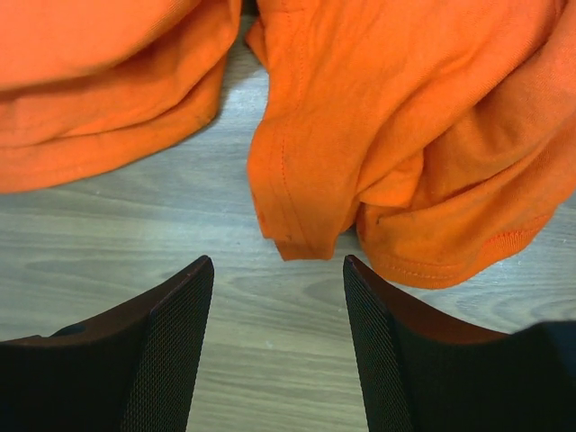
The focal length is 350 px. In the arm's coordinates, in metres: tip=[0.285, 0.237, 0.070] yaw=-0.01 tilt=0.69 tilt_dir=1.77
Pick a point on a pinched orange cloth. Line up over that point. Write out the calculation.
Pinched orange cloth: at (417, 128)
Going straight down, the gripper lands at: (287, 245)
Gap right in the image ~ 0.054 m
Gap up in the image ~ 0.056 m
Image right, in the arm's axes = (cos(yaw), sin(yaw)) = (cos(-0.01), sin(-0.01)) = (1.000, -0.010)
Image up, in the arm's axes = (-sin(yaw), cos(yaw)) = (0.010, 1.000)
Move = gap right * image right + gap up * image up = 0.054 * (1.000, -0.010) + 0.056 * (0.010, 1.000) = (0.055, 0.055) m
Target = tip + move = (0.285, 0.237) + (0.055, 0.055) = (0.340, 0.292) m
Distance to move = sqrt(0.055**2 + 0.055**2) = 0.078 m
Already lined up (within 0.02 m)? 0.078 >= 0.02, so no
